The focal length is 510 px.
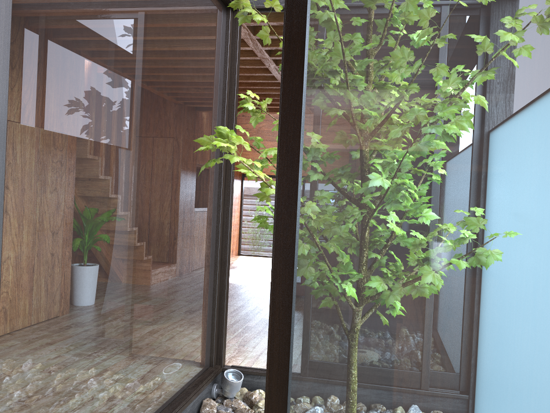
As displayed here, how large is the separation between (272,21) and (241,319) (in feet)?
8.37

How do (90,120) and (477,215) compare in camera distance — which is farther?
(90,120)

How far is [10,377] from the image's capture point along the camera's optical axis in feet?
4.88

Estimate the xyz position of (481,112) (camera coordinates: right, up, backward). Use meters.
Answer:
(0.41, 0.19, -1.01)

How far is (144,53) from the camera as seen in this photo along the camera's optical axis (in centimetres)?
218

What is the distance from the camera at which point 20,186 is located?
1489mm

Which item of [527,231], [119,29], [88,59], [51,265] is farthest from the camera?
[119,29]

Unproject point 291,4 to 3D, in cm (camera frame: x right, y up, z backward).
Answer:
(3, 42, -108)

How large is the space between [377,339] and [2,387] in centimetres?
108

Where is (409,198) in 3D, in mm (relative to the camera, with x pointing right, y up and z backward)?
(274, 17, -1042)

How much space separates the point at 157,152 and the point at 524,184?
172 centimetres

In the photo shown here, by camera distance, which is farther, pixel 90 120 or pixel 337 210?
pixel 90 120

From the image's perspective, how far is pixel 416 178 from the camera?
1.04 m

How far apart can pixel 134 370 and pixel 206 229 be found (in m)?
1.02

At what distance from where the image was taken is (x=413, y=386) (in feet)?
3.42

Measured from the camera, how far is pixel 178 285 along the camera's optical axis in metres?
2.67

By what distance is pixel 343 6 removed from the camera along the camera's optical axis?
3.51 ft

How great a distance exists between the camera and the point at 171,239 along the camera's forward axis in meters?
2.56

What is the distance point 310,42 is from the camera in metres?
1.09

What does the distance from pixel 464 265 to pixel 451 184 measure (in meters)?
0.16

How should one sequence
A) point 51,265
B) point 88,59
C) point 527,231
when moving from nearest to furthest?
1. point 527,231
2. point 51,265
3. point 88,59

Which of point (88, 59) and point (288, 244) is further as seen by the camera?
point (88, 59)

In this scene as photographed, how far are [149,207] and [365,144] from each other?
4.78ft
